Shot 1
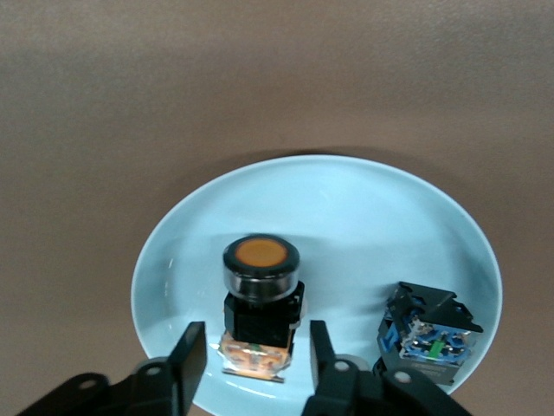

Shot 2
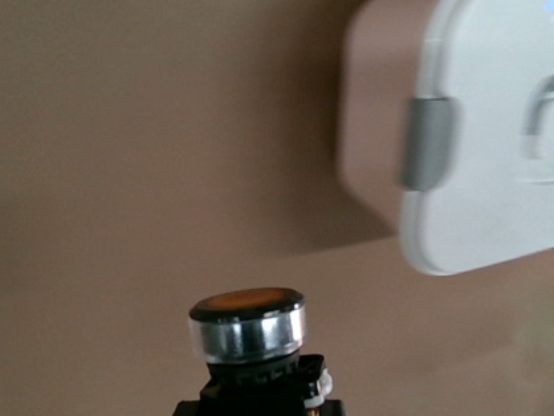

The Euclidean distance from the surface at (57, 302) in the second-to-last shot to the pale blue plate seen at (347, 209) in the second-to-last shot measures 6.8 inches.
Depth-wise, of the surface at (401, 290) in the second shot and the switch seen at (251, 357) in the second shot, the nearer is the switch seen at (251, 357) in the second shot.
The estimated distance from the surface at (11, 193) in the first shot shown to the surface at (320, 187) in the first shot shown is 5.9 inches.
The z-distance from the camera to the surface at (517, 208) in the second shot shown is 16.5 inches.
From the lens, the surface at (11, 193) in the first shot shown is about 6.4 inches away.
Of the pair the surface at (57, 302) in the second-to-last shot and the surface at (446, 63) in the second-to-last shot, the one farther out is the surface at (57, 302) in the second-to-last shot.
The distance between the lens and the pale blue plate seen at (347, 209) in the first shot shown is 6.2 inches.
